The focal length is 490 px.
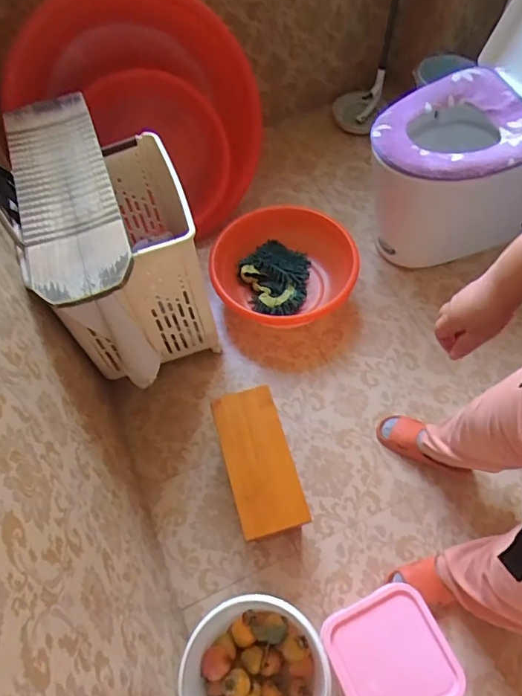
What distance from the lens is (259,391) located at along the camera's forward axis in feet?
3.921

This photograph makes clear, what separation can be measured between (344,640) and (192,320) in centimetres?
79.2

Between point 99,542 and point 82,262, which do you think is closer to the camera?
point 99,542

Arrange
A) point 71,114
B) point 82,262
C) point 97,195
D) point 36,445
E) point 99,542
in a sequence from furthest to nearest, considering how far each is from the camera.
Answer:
1. point 71,114
2. point 97,195
3. point 82,262
4. point 99,542
5. point 36,445

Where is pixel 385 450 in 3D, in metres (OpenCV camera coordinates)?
(0.329, 0.270, 1.272)

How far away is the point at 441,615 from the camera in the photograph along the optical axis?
1.061m

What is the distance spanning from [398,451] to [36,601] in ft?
3.139

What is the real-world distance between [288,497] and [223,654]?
1.094 ft

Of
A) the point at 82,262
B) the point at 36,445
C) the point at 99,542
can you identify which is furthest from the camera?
the point at 82,262

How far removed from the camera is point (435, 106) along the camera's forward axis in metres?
1.312

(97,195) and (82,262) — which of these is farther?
(97,195)

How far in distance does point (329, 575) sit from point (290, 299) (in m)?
0.756

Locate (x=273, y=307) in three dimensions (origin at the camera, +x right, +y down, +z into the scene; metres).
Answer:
(0.037, -0.121, 1.460)

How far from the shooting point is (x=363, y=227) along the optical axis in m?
1.623

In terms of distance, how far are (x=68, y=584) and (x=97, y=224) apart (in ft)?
2.314

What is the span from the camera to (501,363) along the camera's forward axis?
137.3cm

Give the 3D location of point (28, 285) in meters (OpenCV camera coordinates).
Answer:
(-0.464, -0.125, 0.980)

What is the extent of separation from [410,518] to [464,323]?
0.798 m

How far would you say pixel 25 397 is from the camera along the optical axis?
28.81 inches

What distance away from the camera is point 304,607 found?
109.4 cm

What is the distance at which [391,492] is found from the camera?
121.3 cm

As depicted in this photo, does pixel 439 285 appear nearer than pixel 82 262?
No

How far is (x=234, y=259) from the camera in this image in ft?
5.307
